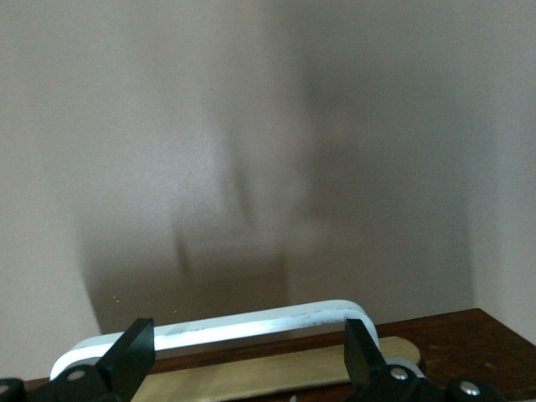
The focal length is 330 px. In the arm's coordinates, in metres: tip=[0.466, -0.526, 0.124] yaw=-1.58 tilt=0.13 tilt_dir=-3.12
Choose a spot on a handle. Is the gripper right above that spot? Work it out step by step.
Handle: at (252, 325)
Where the gripper would land: (250, 327)
Offset right in the image ~ 0.001 m
Offset up in the image ~ 0.003 m
Image right, in the arm's axes = (cos(yaw), sin(yaw)) = (cos(-1.58), sin(-1.58)) = (-0.009, -1.000)
Image up, in the arm's axes = (-sin(yaw), cos(yaw)) = (1.000, -0.009)
Move = offset right * image right + offset up * image up = 0.001 * (-0.009, -1.000) + 0.003 * (1.000, -0.009) = (0.003, -0.001) m
Goal = tip + move = (0.466, -0.526) + (0.003, -0.001) = (0.469, -0.527) m
Distance to move = sqrt(0.003**2 + (-0.001)**2) = 0.003 m
Lined up (within 0.02 m)? 0.003 < 0.02, so yes
